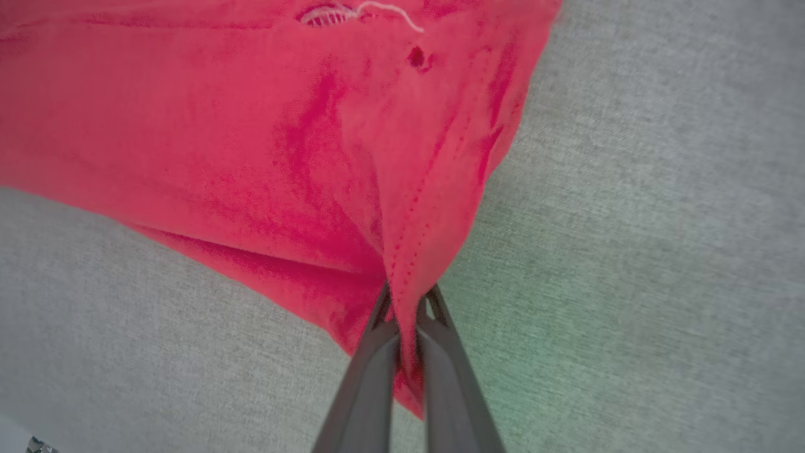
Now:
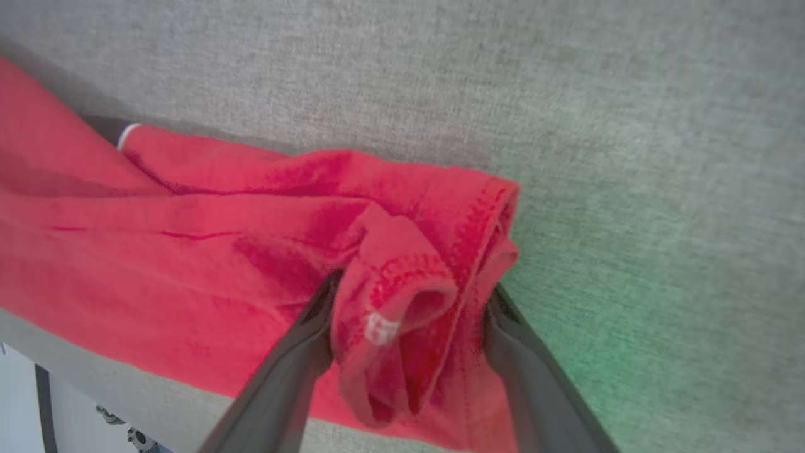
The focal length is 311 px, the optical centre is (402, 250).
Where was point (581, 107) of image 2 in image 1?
[552, 246]
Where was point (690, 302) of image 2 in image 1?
[624, 386]
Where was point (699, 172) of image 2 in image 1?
[628, 298]
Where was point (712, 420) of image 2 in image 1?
out of view
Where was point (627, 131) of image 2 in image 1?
[583, 266]
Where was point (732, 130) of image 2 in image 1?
[650, 271]
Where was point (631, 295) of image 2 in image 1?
[585, 380]
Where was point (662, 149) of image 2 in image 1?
[605, 280]
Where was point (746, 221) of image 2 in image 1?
[659, 332]
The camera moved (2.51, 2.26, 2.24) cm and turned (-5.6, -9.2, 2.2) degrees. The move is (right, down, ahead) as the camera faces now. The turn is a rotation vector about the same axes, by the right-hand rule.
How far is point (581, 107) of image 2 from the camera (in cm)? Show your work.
In image 1: (552, 246)
Lens distortion: small
Corrected for the turn = (552, 246) rotated by (5.6, 9.2, -2.2) degrees = (620, 206)
Shift in y = 206 - 107 = 99 px
Pixels from centre = 206 - 250 = -44 px
Depth = (focal length * move down - pixels from centre * move ahead) / shift = (311 * 2.26 - (-44) * 2.24) / 99 = (702.86 - (-98.56)) / 99 = 801.42 / 99 = 8.1 cm
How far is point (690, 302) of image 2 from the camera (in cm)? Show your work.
In image 1: (624, 386)
Lens distortion: too large to triangulate
Depth: about 7.9 cm
